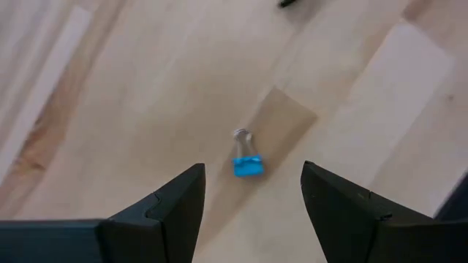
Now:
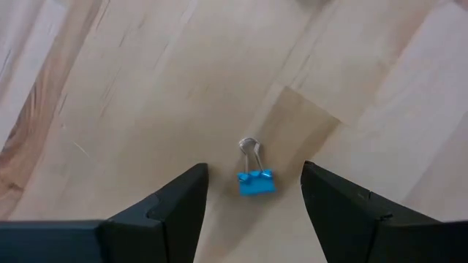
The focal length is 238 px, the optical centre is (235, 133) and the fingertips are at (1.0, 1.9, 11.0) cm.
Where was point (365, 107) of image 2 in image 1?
[338, 106]
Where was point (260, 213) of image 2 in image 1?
[251, 191]
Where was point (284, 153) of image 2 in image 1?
[271, 142]
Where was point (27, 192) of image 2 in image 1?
[49, 172]
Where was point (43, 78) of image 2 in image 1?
[69, 71]
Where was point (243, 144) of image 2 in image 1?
[237, 133]
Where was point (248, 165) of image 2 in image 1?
[241, 152]
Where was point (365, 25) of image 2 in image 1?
[339, 39]
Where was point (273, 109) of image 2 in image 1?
[263, 105]
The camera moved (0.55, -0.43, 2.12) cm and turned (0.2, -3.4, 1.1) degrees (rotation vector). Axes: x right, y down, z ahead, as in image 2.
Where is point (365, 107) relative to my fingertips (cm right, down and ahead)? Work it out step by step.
In image 1: (338, 106)
Lens distortion: small, but the shift is too small to rely on once the turn is undone
Depth by eye ~ 10.8 cm
Right of the camera = (x - centre x) * depth / focal length = (365 - 235) * 10.8 / 238 = 5.9 cm
Down from the camera = (y - centre y) * depth / focal length = (107 - 133) * 10.8 / 238 = -1.2 cm
Offset = (right, down, depth) - fingertips = (5.9, -1.2, 10.8) - (1.0, 1.9, 11.0) = (4.9, -3.1, -0.2) cm
Is that point where the fingertips would close? no
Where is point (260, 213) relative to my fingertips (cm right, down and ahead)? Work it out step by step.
In image 1: (251, 191)
Lens distortion: small
With the camera's turn undone = (251, 191) rotated by (-0.2, 3.4, -1.1) degrees = (266, 192)
Shift in y = 192 - 213 = -21 px
Pixels from centre = 192 - 133 = 59 px
Depth = (focal length * move down - pixels from centre * move ahead) / shift = (238 * (-0.43) - 59 * 2.12) / (-21) = (-102.34 - 125.08) / (-21) = -227.42 / (-21) = 10.8 cm
Right of the camera = (x - centre x) * depth / focal length = (260 - 235) * 10.8 / 238 = 1.1 cm
Down from the camera = (y - centre y) * depth / focal length = (213 - 133) * 10.8 / 238 = 3.6 cm
Offset = (right, down, depth) - fingertips = (1.1, 3.6, 10.8) - (1.0, 1.9, 11.0) = (0.1, 1.7, -0.2) cm
Is that point where the fingertips would close? maybe
